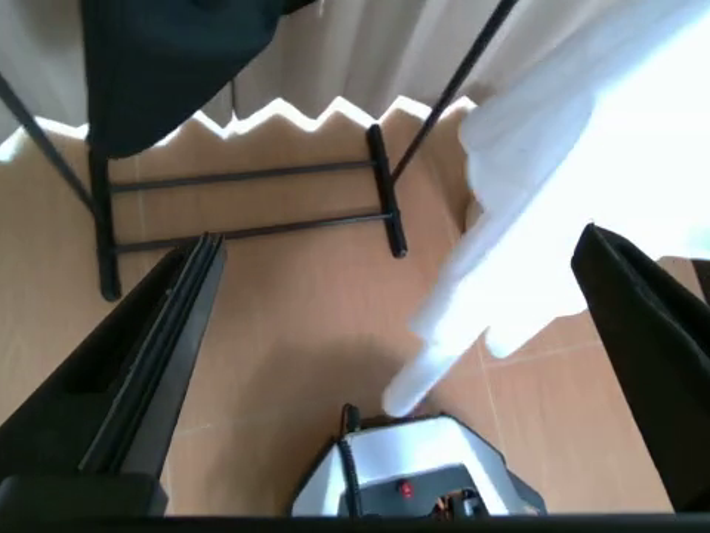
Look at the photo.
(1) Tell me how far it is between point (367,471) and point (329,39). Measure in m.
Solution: 0.93 metres.
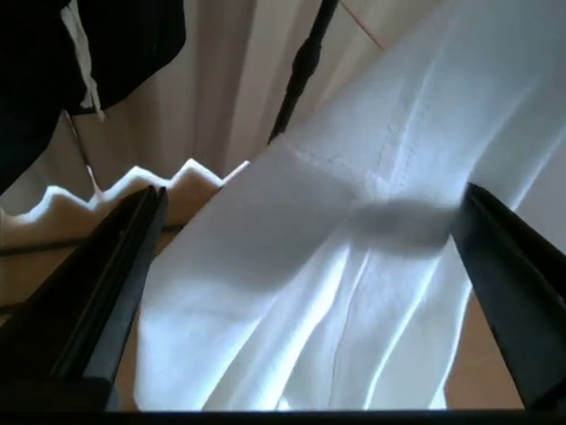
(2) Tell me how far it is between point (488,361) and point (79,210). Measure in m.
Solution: 1.46 metres.
